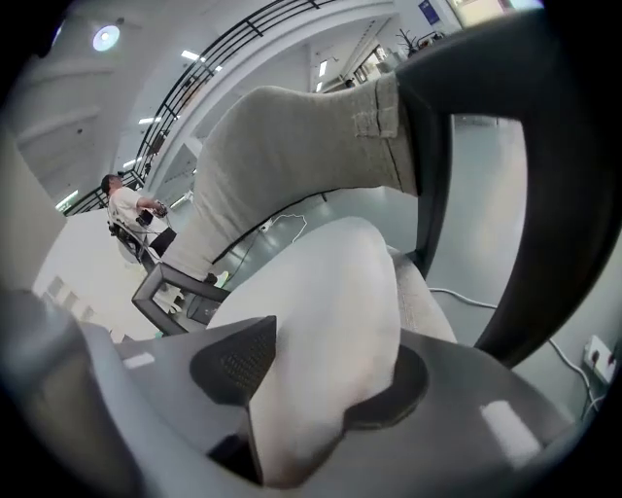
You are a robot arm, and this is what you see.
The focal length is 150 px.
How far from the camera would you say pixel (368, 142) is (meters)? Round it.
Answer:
About 0.12 meters.
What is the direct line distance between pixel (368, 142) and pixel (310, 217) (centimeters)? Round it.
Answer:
My estimate is 126 centimeters.
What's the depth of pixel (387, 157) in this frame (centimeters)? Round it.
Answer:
Pixel (387, 157) sits about 11 centimeters away.
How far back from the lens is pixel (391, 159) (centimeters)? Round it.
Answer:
11 centimeters or so.
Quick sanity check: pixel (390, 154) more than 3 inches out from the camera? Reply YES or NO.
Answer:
YES
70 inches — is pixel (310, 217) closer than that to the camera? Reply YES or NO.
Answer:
YES
